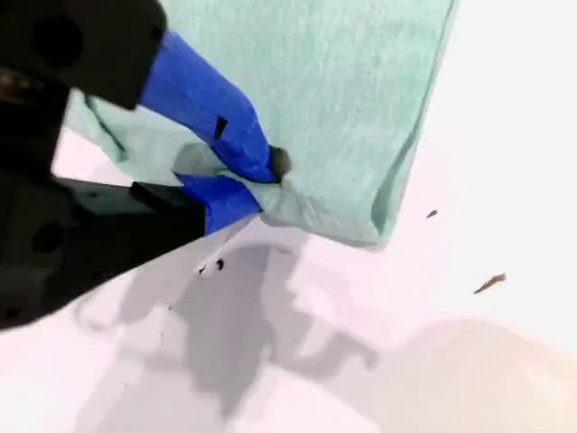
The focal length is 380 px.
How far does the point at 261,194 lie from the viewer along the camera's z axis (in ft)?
0.378

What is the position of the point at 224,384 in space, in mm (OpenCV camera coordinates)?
(-25, 58, 117)

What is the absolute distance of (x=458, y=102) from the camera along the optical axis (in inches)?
4.17

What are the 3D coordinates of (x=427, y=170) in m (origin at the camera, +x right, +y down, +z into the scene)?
(0.032, -0.011, 0.104)

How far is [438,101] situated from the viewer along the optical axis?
0.107 m

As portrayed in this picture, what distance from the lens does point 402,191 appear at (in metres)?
0.105

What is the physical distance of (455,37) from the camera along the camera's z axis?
108mm

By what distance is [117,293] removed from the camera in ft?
0.468

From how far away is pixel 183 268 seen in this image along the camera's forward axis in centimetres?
13.4

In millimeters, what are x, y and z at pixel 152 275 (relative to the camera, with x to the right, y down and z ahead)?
(-55, 26, 138)

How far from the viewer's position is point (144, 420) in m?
0.128

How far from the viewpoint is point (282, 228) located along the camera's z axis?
4.80 inches
